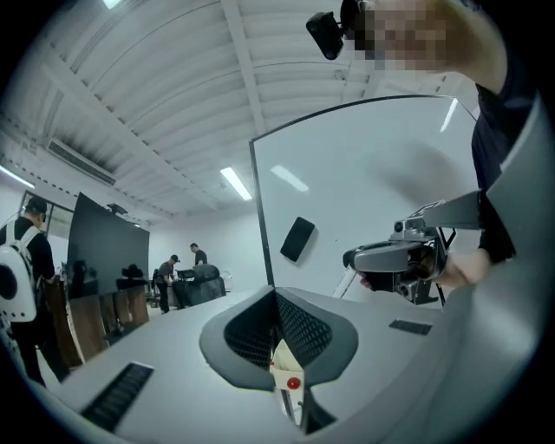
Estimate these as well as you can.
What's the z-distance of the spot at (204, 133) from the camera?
154 cm
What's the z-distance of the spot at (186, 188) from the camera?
240 cm
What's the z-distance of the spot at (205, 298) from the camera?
106 cm
